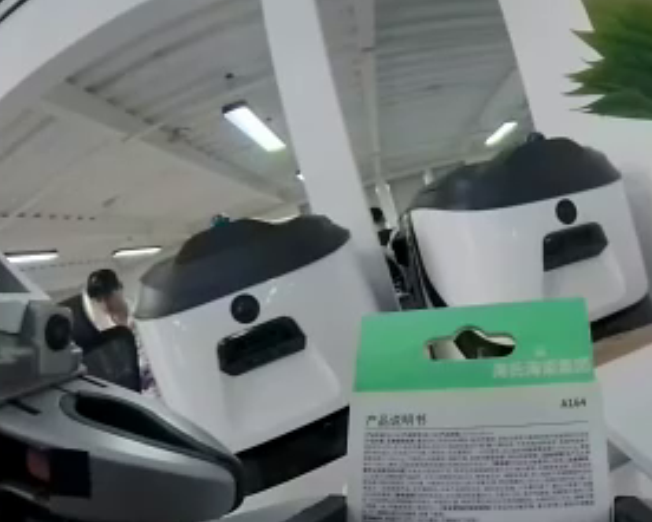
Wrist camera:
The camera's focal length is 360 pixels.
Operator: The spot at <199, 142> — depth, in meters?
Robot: 3.62m
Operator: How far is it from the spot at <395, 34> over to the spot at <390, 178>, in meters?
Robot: 1.41m
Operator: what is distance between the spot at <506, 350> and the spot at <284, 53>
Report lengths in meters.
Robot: 1.64m
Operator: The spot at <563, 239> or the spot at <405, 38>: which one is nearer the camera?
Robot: the spot at <563, 239>
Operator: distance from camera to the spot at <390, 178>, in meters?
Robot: 3.67m
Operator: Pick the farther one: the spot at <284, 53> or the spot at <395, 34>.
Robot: the spot at <395, 34>
